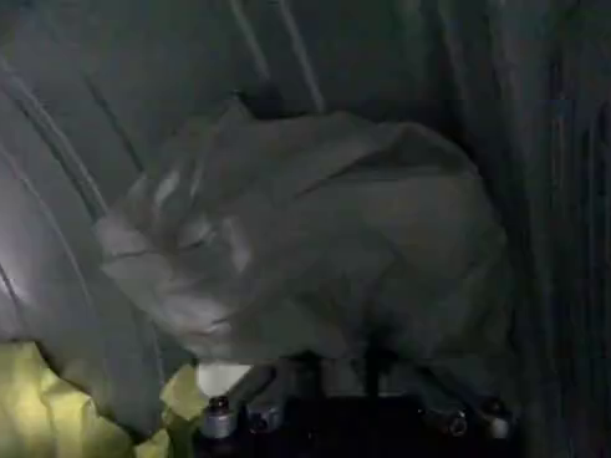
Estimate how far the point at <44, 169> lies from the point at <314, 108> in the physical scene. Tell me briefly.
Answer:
Somewhere around 6.0 inches.
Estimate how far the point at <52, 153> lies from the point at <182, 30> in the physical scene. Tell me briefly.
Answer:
Somewhere around 4.0 inches.
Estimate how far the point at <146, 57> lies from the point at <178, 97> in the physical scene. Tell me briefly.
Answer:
Somewhere around 0.8 inches.
